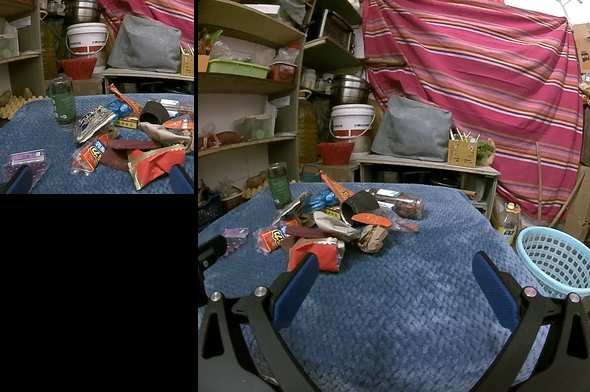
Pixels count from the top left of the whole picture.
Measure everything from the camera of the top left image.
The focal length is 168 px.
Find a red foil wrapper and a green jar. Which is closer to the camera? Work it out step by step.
Red foil wrapper: pixel (154, 164), depth ~ 23.7 cm
Green jar: pixel (63, 106), depth ~ 40.2 cm
Comparison: 23.7 < 40.2
Closer to the camera: red foil wrapper
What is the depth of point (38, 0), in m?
0.741
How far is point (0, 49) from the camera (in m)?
0.641
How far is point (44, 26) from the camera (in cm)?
95.3
